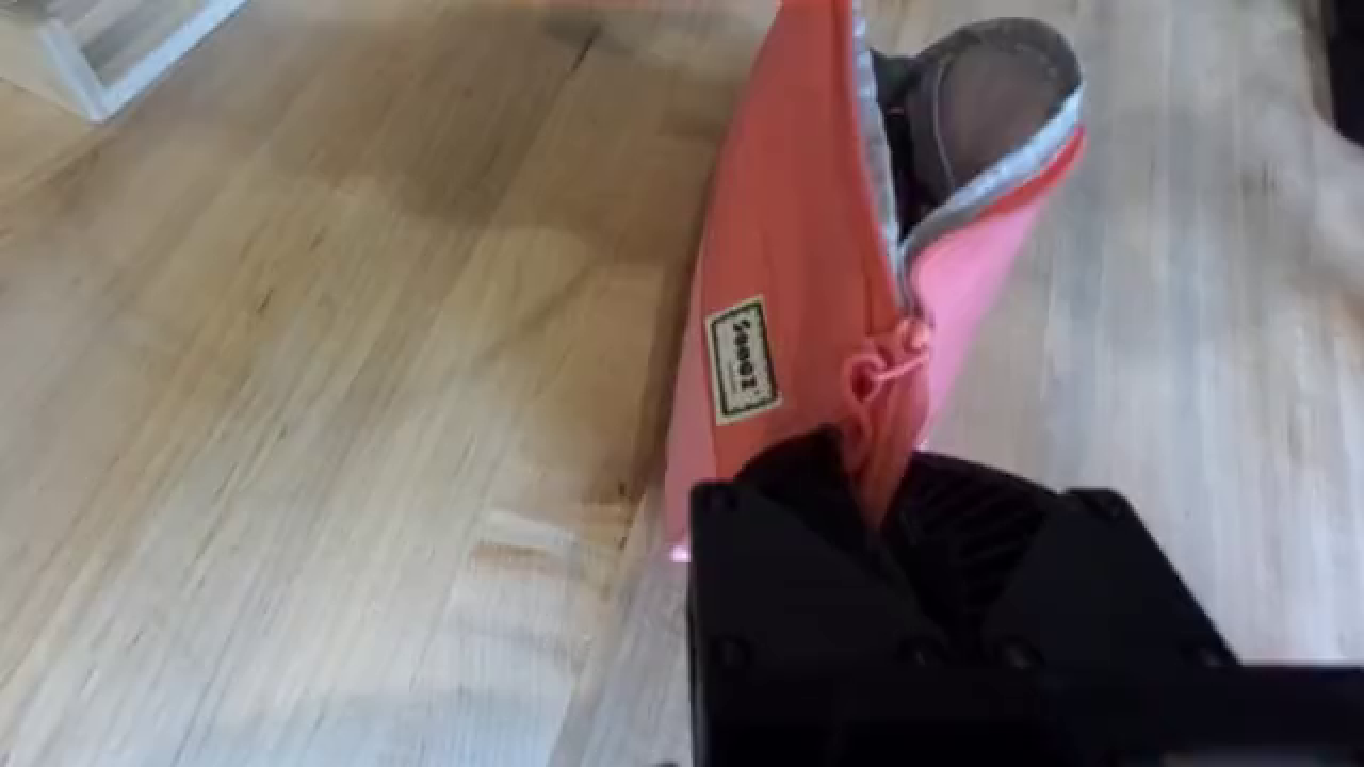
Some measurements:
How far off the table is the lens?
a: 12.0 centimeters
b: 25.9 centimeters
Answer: b
